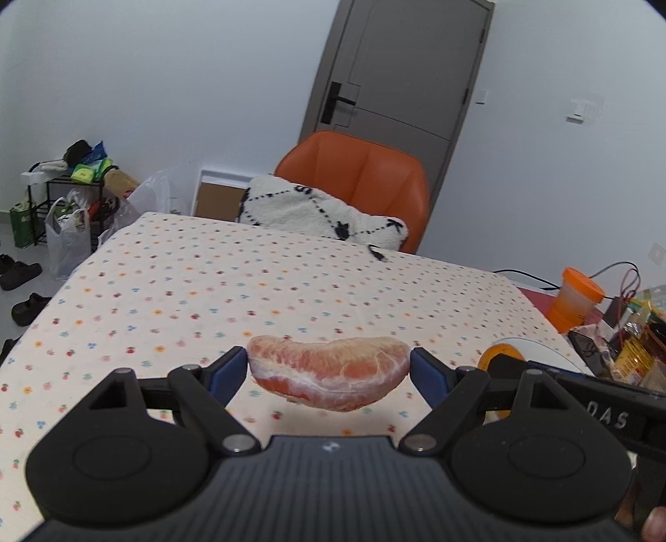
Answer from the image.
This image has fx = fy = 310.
Q: Depth-wise, the spot at (452, 195) or the peeled pink pomelo segment located at (329, 377): which comes first? Answer in a sentence.
A: The spot at (452, 195) and the peeled pink pomelo segment located at (329, 377) differ in depth, and the closer of them is the peeled pink pomelo segment located at (329, 377).
Q: Please tell me the depth of the flower-print tablecloth located at (250, 284) as seen from the camera. Answer in a sentence.
A: Along the camera's viewing axis, the flower-print tablecloth located at (250, 284) is 0.340 m out.
Q: Depth to the spot at (535, 56), please. Answer in a sentence.
A: The spot at (535, 56) appears at a camera distance of 0.927 m.
Q: Could you tell me how far apart the flower-print tablecloth located at (250, 284) and the peeled pink pomelo segment located at (329, 377) really are? Answer in a sentence.
A: The Euclidean distance from the flower-print tablecloth located at (250, 284) to the peeled pink pomelo segment located at (329, 377) measures 0.239 m.
